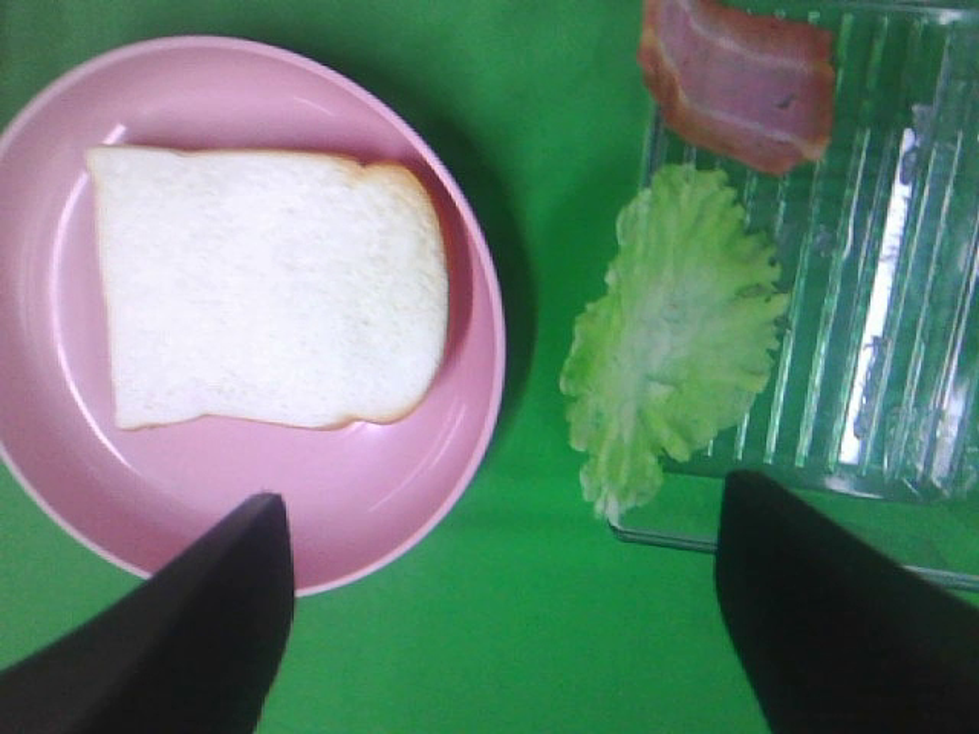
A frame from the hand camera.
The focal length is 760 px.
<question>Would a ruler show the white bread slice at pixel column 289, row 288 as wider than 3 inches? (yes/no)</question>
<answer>yes</answer>
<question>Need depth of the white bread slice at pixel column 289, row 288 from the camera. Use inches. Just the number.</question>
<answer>10.6</answer>
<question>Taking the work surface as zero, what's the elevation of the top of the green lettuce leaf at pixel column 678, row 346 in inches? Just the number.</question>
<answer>3.4</answer>
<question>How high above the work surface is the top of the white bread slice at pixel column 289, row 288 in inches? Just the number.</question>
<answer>1.3</answer>
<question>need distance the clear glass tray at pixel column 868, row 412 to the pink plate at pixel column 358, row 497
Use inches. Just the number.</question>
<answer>7.6</answer>
